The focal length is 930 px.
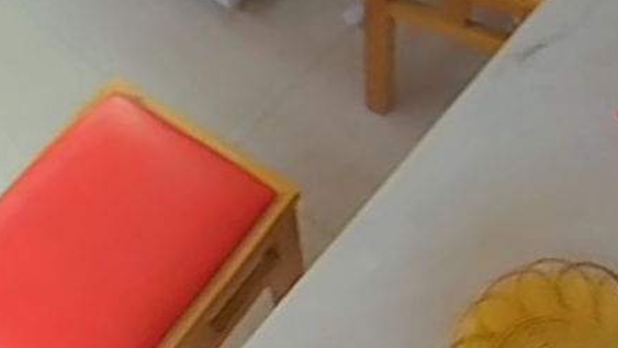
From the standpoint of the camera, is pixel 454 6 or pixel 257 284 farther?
pixel 454 6

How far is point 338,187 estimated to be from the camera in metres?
1.85

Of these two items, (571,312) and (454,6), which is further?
(454,6)

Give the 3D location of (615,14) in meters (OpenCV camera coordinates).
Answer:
(0.301, -0.156, 0.899)

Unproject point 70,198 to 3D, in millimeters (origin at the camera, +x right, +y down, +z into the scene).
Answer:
(-292, 31, 1178)

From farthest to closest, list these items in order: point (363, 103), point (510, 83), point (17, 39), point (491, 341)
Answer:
1. point (17, 39)
2. point (363, 103)
3. point (510, 83)
4. point (491, 341)

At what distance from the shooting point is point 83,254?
1.17 meters

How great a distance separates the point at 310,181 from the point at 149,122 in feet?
2.26

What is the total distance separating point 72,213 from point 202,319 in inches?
8.09

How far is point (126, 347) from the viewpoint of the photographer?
1160mm

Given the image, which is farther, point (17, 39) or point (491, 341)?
point (17, 39)

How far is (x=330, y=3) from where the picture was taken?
73.33 inches

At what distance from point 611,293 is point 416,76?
965 mm

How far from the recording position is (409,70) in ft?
5.31

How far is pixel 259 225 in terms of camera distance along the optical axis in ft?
3.79

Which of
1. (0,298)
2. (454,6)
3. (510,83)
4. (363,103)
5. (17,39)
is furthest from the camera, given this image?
(17,39)

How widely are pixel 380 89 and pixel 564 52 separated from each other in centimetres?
83.6

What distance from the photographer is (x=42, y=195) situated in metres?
1.17

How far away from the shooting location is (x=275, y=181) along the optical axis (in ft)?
3.69

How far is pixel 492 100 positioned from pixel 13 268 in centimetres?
61.6

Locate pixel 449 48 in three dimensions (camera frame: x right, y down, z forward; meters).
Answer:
(0.232, -0.207, 1.533)

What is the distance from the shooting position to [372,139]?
5.859 ft

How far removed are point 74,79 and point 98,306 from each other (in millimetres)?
1100
